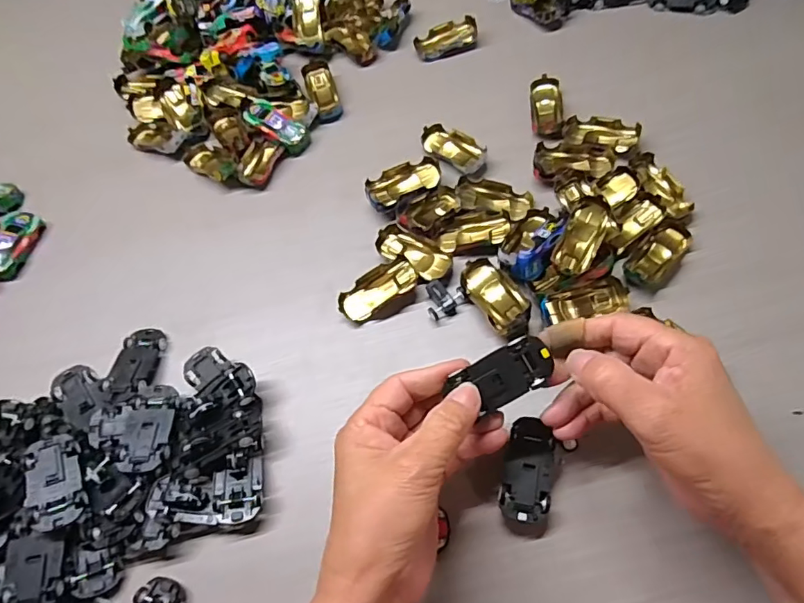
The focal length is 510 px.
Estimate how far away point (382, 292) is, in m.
0.390
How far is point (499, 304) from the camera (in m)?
0.369
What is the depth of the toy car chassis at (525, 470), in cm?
32.9
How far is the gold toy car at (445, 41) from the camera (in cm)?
51.6
